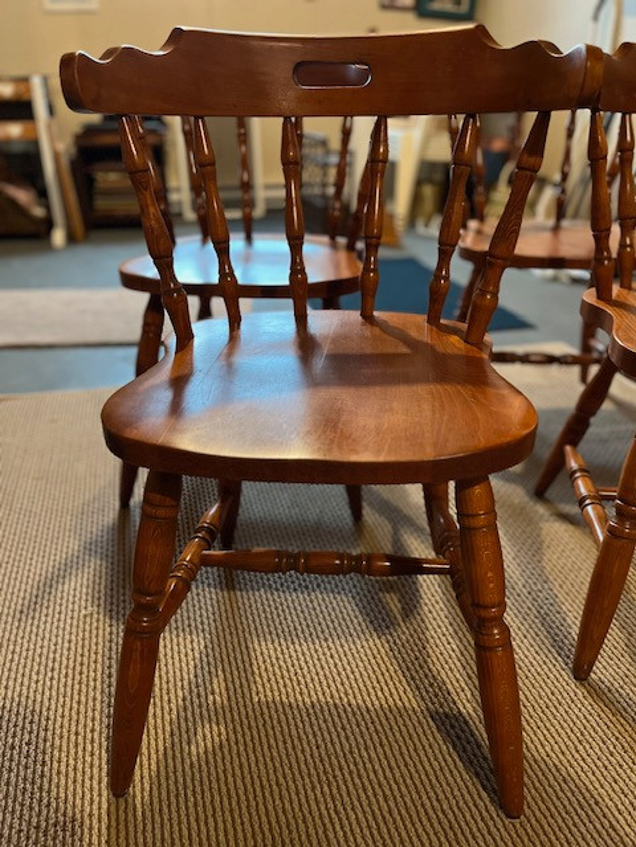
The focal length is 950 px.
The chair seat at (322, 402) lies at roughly 40 inches from the camera.
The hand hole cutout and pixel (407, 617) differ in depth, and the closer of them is the hand hole cutout.
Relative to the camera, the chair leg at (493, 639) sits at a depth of 40 inches.
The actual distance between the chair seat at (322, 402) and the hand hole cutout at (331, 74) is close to 16 inches.
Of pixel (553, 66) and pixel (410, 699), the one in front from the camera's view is pixel (553, 66).
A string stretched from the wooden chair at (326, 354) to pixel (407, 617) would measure 17 inches.
